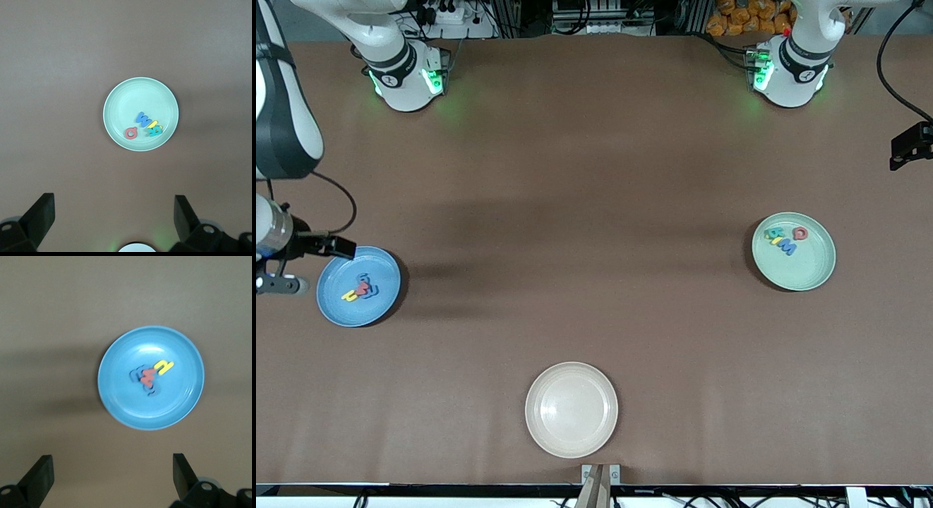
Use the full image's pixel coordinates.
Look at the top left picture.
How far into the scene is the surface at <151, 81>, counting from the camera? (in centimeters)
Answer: 52.2 cm.
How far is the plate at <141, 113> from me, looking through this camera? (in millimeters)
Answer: 554 mm.
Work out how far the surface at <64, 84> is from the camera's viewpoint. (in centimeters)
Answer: 54.6 cm.
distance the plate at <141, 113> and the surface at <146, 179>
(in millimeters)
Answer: 202 mm.
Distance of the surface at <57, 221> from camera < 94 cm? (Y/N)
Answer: Y.
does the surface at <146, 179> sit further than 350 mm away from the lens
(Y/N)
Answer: Y.
